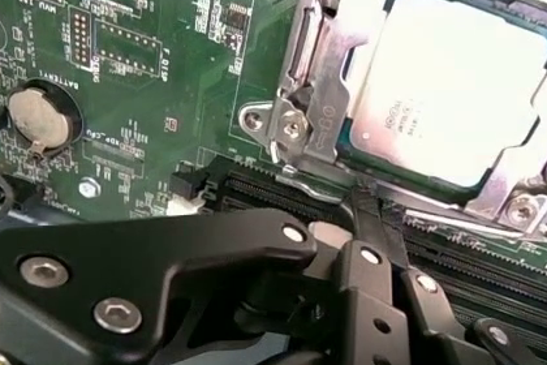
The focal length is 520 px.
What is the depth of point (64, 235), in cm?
7.9
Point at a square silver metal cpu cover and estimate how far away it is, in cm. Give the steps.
Pixel: (455, 74)
Opposite edges: (424, 174), (481, 10)
Apparent size = √((481 - 424)² + (174 - 10)²) = 174 px
Actual size ≈ 4.3 cm
Depth = focal length · actual size / apparent size = 520 · 4.3 / 174 = 12.9 cm
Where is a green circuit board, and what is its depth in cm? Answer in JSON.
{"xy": [163, 35], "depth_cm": 14.3}
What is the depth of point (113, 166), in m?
0.174
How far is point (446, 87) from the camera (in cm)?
12.9
